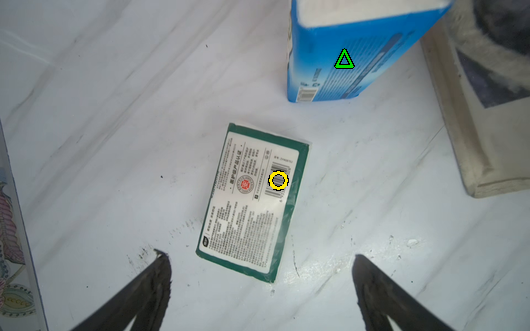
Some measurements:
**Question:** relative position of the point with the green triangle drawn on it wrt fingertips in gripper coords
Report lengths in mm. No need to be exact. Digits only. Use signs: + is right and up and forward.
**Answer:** (+61, +90, +93)

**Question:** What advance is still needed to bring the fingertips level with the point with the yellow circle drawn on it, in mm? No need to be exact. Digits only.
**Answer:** 97

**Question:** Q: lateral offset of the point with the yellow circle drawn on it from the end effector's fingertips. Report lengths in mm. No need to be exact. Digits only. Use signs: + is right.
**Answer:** +16

